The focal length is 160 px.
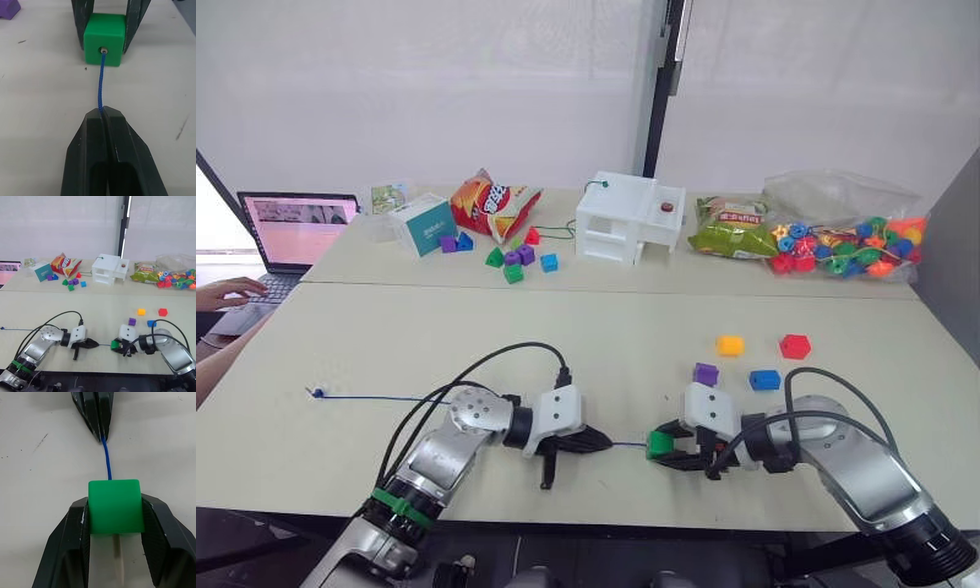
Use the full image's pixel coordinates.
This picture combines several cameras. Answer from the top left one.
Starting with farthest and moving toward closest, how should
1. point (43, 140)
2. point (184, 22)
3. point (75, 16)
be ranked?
point (184, 22), point (75, 16), point (43, 140)

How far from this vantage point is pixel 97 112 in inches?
3.40

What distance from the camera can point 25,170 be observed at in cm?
8.4

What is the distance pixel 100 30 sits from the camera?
0.113 metres

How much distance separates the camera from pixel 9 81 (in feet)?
0.402

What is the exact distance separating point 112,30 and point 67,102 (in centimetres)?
5.9

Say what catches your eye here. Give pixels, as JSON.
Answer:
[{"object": "dark-blue lace", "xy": [101, 83]}]

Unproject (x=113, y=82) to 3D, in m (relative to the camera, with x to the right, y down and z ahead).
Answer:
(0.011, -0.012, 0.123)

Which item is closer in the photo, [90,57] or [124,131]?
[124,131]

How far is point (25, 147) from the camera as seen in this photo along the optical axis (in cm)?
9.2

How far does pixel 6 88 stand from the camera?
0.390ft

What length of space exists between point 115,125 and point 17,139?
0.203ft

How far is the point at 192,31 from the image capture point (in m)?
0.163

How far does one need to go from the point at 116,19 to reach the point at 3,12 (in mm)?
134

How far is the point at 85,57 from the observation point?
0.415ft

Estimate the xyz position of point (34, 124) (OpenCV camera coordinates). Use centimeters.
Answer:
(-4.0, 1.7, 10.1)

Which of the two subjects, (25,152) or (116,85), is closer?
(25,152)
